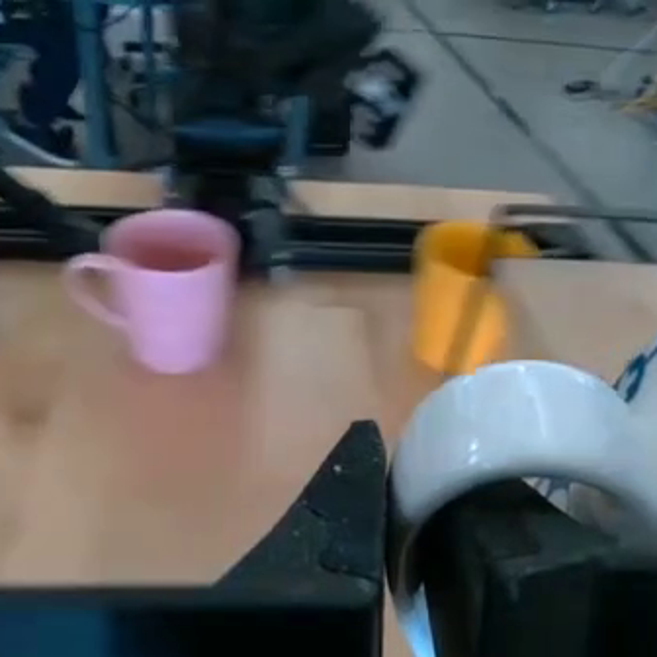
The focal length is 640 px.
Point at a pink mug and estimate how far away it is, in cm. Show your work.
Pixel: (147, 255)
Endpoints: (112, 225), (226, 332)
Size in the image = sqrt((226 - 112)^2 + (332 - 225)^2) = 156 px
Actual size ≈ 11.2 cm
Distance from the camera = focal length * actual size / size in the image = 640 * 11.2 / 156 = 45.9 cm
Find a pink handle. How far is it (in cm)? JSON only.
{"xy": [90, 262], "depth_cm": 44.8}
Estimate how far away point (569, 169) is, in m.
2.885
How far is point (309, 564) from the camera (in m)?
0.062
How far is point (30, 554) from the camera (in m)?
0.360
